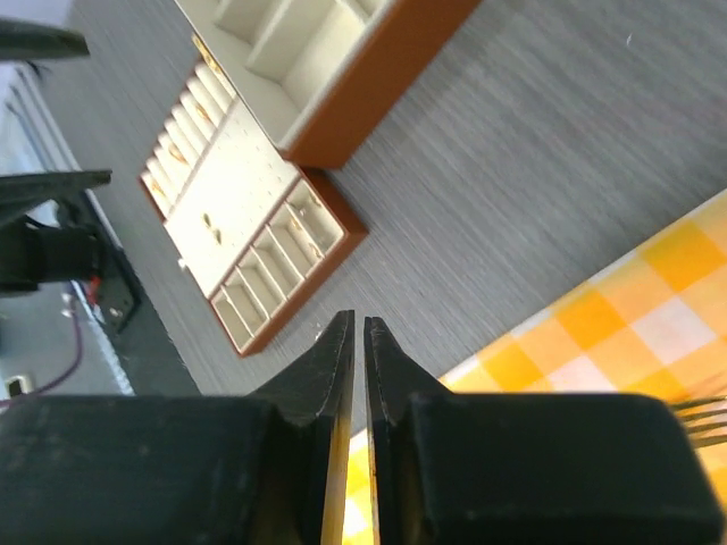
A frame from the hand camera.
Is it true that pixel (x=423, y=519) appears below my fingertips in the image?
yes
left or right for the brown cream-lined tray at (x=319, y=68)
left
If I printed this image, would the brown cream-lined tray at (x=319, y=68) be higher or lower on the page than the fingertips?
higher
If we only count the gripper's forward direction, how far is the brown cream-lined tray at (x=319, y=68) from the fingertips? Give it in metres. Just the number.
0.235
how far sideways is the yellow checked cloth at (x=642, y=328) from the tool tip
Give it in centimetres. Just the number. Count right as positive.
14.2
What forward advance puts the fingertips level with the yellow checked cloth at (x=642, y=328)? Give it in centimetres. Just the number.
3.9
